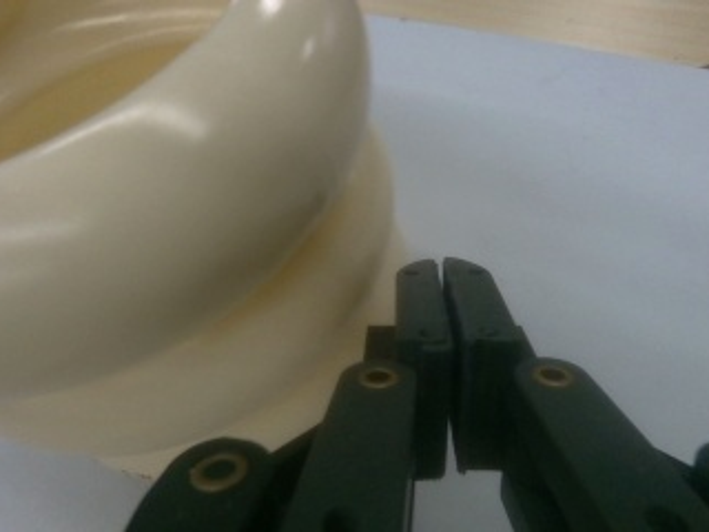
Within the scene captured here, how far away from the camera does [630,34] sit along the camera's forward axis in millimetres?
230

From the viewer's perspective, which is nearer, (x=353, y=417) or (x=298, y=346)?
(x=353, y=417)

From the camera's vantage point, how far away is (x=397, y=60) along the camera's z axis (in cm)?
21.5

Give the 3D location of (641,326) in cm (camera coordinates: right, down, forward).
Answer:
(8.2, 1.8, 13.1)

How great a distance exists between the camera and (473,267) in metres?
0.107

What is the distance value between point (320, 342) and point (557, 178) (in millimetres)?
102

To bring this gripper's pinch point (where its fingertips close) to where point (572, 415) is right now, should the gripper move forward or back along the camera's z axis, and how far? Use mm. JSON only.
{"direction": "back", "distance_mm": 52}

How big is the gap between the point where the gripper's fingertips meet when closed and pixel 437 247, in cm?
5.1

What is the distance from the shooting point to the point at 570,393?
0.064m

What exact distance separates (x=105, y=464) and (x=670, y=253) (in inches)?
6.74

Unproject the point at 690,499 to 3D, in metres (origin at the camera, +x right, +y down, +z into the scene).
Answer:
(0.034, 0.024, 0.046)

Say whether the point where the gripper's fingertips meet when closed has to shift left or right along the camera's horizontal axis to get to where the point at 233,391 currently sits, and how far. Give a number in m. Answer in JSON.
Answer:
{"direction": "left", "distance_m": 0.046}

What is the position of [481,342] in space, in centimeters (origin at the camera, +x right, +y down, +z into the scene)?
(2.0, 1.2, 7.4)

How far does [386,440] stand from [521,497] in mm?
27

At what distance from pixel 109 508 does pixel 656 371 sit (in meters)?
0.147

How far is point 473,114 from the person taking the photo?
19.0 centimetres

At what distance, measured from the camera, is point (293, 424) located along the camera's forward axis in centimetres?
13.0

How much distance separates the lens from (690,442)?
0.113 meters

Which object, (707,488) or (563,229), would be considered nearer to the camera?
(707,488)

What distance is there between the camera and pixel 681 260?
140 millimetres

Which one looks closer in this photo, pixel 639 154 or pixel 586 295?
pixel 586 295

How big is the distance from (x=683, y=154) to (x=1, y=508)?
0.239m

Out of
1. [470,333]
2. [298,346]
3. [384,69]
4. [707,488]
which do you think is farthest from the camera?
[384,69]

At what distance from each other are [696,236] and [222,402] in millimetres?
148

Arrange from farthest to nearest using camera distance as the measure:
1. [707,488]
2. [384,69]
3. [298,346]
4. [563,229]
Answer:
[384,69]
[563,229]
[298,346]
[707,488]

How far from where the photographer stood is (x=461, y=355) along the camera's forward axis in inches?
3.00

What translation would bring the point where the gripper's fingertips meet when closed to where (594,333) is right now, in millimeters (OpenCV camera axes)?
(51, 13, 22)
